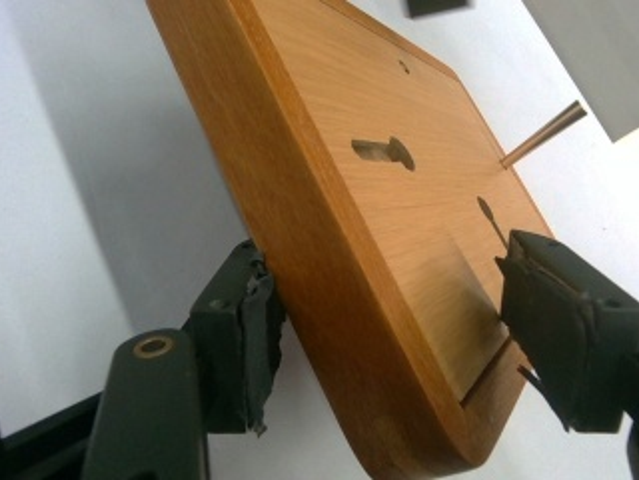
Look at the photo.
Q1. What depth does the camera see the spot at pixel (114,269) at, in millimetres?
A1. 116 millimetres, roughly.

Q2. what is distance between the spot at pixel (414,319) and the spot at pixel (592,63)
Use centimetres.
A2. Approximately 184.8 centimetres.

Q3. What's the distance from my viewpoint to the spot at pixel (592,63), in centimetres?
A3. It's roughly 149.3 centimetres from the lens.

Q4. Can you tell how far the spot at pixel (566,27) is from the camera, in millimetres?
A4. Close to 1524 millimetres.

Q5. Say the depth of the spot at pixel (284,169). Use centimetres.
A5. Looks like 7.5 centimetres.

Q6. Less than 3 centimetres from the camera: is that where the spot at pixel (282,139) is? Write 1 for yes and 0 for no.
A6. 0

